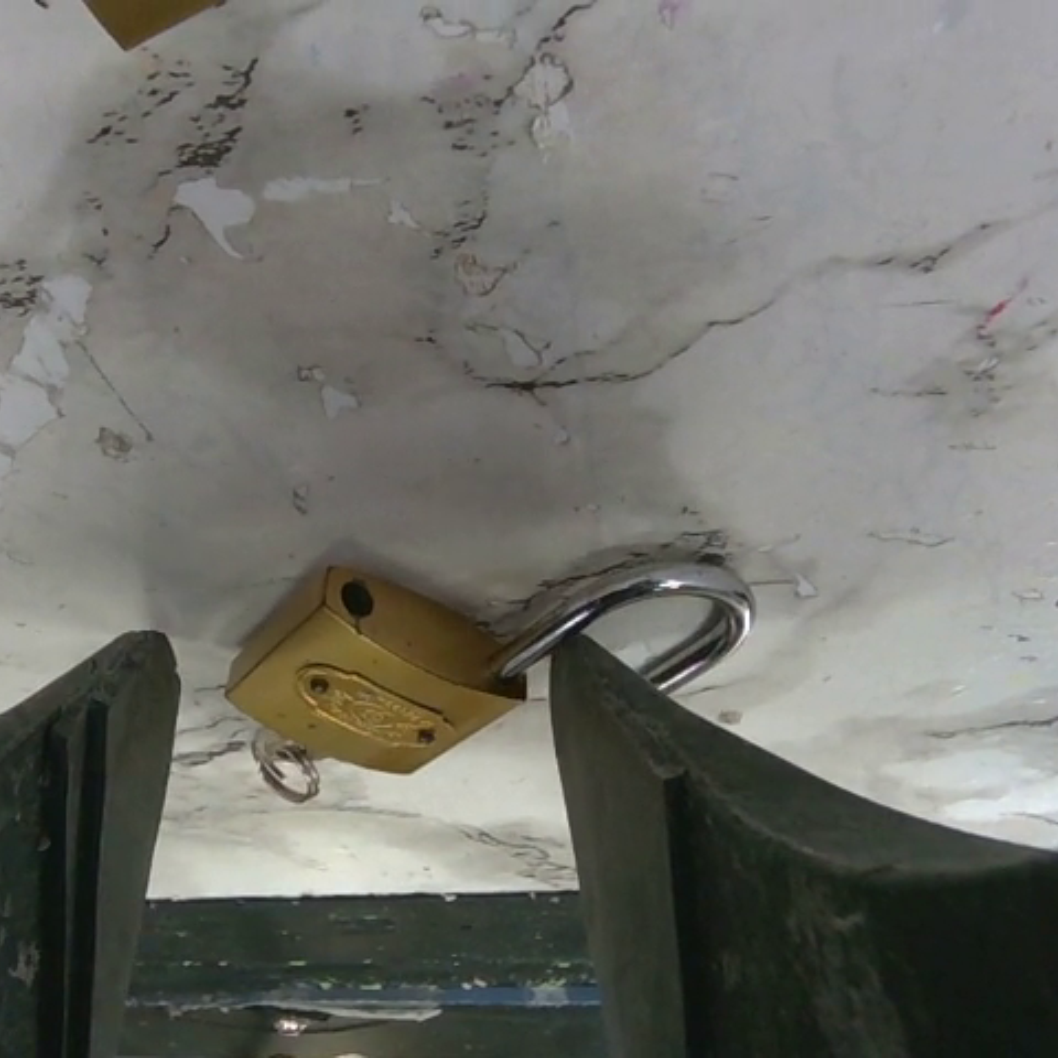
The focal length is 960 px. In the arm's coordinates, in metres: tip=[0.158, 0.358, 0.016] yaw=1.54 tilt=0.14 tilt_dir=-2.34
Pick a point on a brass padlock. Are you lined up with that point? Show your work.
Brass padlock: at (369, 677)
Where the gripper would land: (359, 656)
Gap right in the picture: about 0.002 m
Gap up in the picture: about 0.002 m
Picture right, in the arm's axes = (cos(yaw), sin(yaw)) = (cos(1.54), sin(1.54)) = (0.031, 1.000)
Picture up, in the arm's axes = (-sin(yaw), cos(yaw)) = (-1.000, 0.031)
Move = gap right * picture right + gap up * picture up = 0.002 * (0.031, 1.000) + 0.002 * (-1.000, 0.031) = (-0.002, 0.002) m
Goal = tip + move = (0.158, 0.358) + (-0.002, 0.002) = (0.156, 0.360) m
Distance to move = sqrt((-0.002)^2 + 0.002^2) = 0.003 m
Lined up (within 0.02 m)? 0.003 < 0.02, so yes
